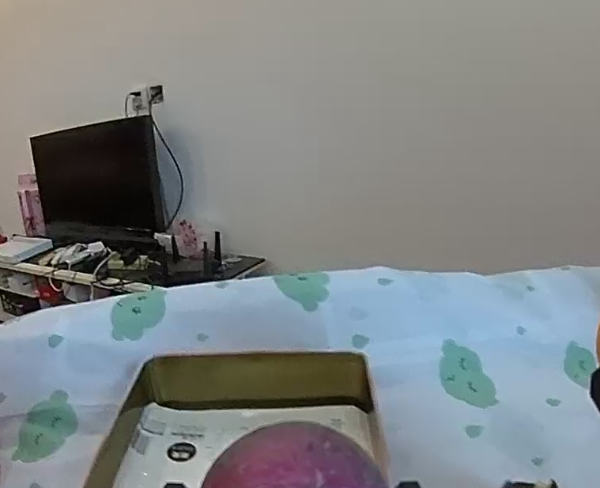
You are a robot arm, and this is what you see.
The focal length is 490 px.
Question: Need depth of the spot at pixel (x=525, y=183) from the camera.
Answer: 1.25 m

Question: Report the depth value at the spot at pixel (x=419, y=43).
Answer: 1.29 m

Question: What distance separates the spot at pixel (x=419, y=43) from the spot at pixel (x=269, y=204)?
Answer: 0.73 m

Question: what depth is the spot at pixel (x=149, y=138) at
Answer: 1.65 m

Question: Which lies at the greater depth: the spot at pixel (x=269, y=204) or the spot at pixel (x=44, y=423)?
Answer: The spot at pixel (x=269, y=204)

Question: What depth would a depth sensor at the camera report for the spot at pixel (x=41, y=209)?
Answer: 2.13 m

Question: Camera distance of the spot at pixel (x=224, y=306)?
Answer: 0.37 m

